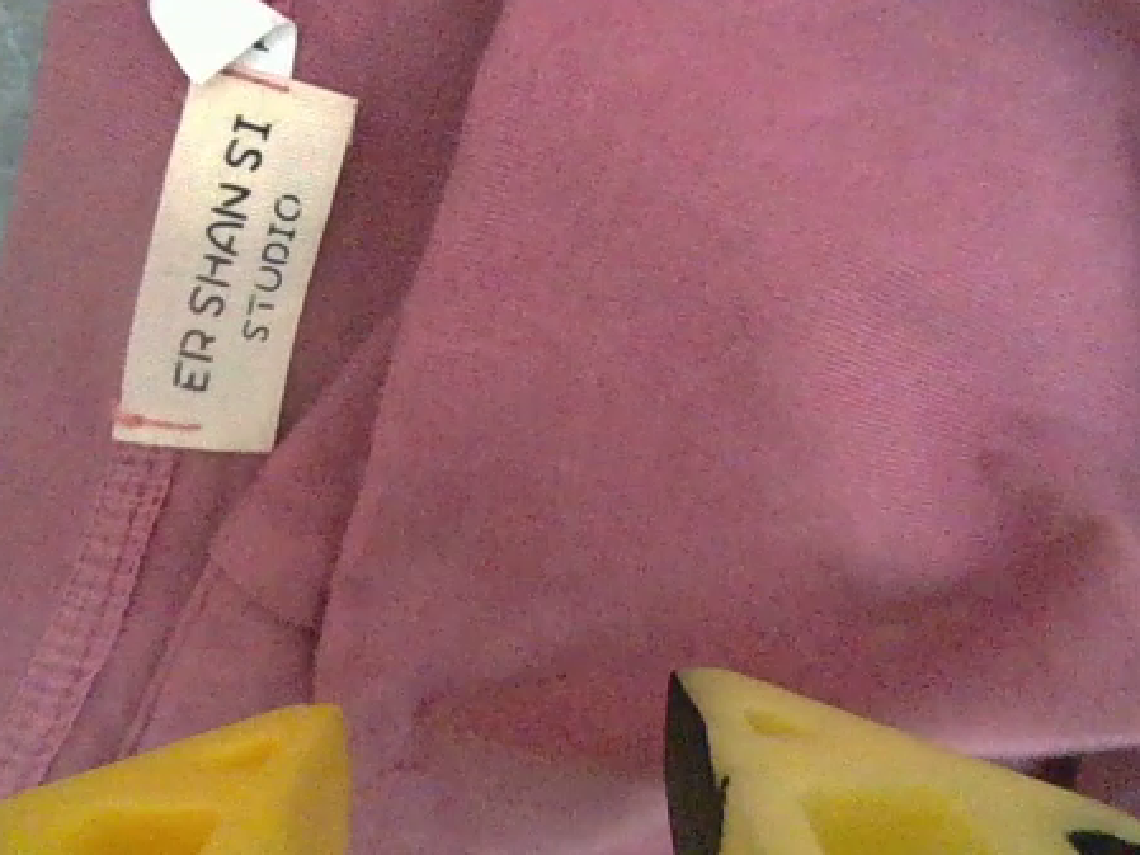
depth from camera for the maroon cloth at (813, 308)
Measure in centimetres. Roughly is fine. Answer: 11
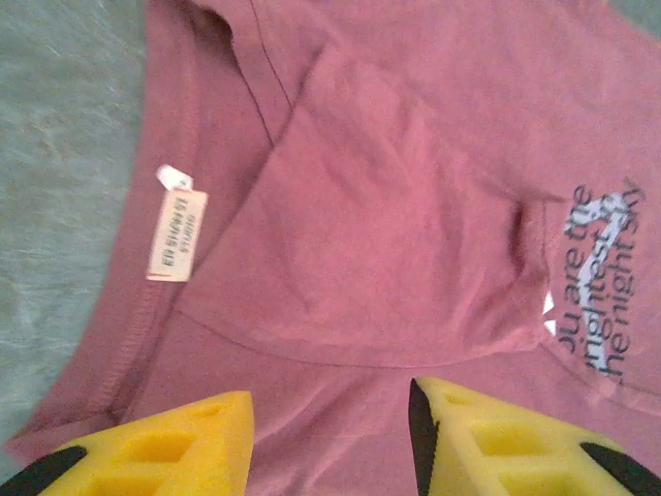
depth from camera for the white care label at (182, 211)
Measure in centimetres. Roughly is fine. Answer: 17
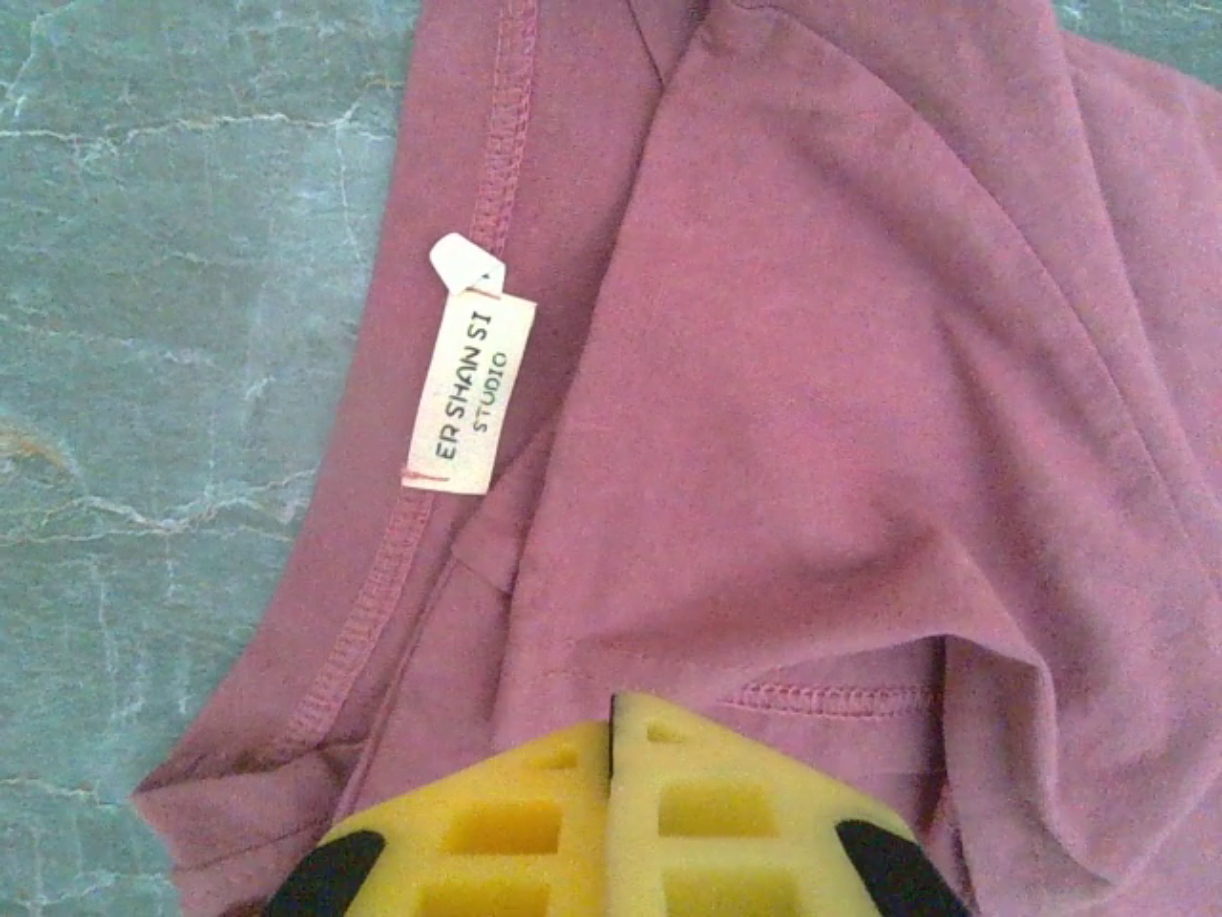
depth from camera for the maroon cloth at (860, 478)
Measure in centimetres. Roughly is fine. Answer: 15
